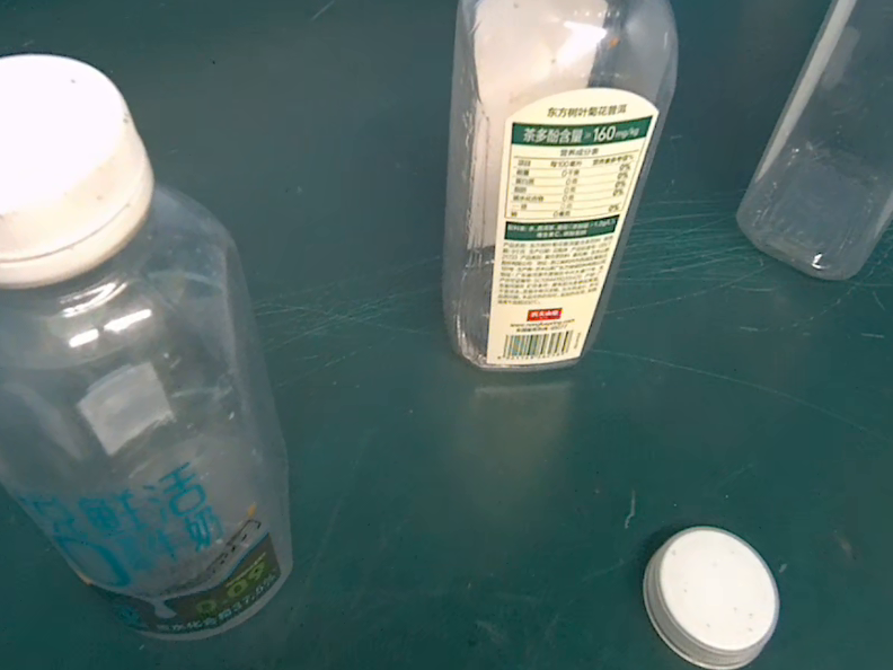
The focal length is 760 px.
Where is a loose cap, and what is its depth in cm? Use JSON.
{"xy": [710, 596], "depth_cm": 23.5}
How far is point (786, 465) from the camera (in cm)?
27.3
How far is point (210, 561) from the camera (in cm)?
18.6
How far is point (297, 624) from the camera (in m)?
0.235
